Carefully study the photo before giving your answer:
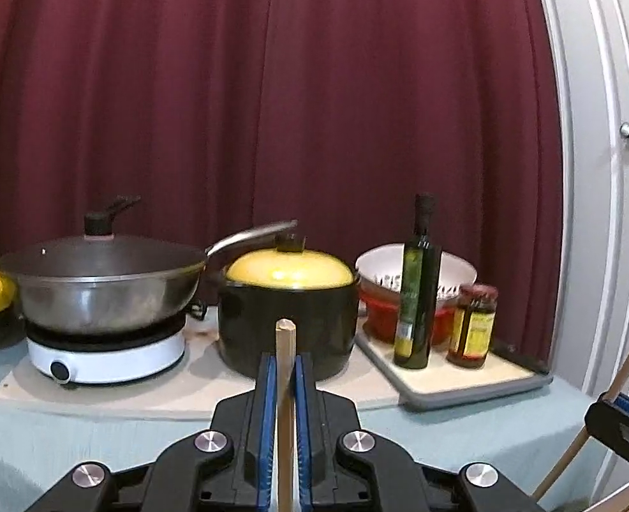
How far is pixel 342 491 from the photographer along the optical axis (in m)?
0.07

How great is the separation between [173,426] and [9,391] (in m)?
0.25

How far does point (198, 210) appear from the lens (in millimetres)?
895

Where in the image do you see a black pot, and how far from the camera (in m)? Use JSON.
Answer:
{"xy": [289, 309], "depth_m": 0.527}

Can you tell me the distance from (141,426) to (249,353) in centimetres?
19.1

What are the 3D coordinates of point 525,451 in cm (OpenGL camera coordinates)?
(30.9, -27.5, -45.6)

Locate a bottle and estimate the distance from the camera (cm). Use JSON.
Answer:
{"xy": [415, 297], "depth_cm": 57.2}

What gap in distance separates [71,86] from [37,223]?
33.5cm

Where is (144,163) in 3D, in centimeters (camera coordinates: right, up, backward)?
(-38.6, 21.6, -82.5)

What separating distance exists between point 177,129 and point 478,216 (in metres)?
0.79

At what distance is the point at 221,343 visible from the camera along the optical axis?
0.58m

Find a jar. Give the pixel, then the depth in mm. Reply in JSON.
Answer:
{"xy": [474, 325], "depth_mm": 578}

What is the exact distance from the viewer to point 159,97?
2.593 feet

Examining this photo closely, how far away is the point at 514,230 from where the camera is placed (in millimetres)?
882

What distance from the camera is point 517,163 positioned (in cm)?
85.4

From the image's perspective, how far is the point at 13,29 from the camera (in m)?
0.65

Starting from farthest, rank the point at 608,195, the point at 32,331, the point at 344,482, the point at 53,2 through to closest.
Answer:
the point at 608,195 → the point at 53,2 → the point at 32,331 → the point at 344,482

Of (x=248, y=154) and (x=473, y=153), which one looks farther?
(x=473, y=153)

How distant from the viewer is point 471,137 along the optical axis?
3.123ft

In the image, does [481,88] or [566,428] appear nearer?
[566,428]

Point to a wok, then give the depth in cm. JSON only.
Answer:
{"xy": [101, 284], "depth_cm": 40.3}

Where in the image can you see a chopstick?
[284, 469]
